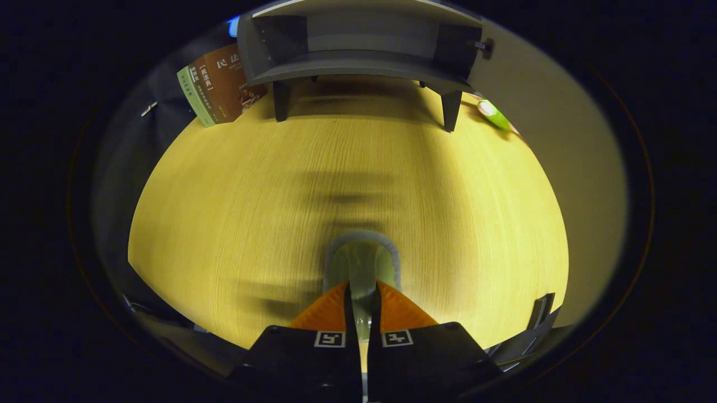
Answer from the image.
From where this photo was taken, how far away is the spot at pixel (413, 83) in cm? Tell me briefly.
Estimated at 38.4 cm.
Distance from camera to the spot at pixel (406, 196): does it exceed 50 cm?
no
Checking: how far is the spot at pixel (308, 266) from my camera right now in cm? Answer in a sentence.
I'd say 20.0 cm.
Checking: how far is the spot at pixel (410, 206) from my camera right now in cm? Tell me briefly.
Around 23.5 cm.
In terms of distance from the camera, does the spot at pixel (414, 99) exceed the spot at pixel (456, 284)?
yes
Tell me if the spot at pixel (360, 81) is nearer to the camera than 74 cm.
yes
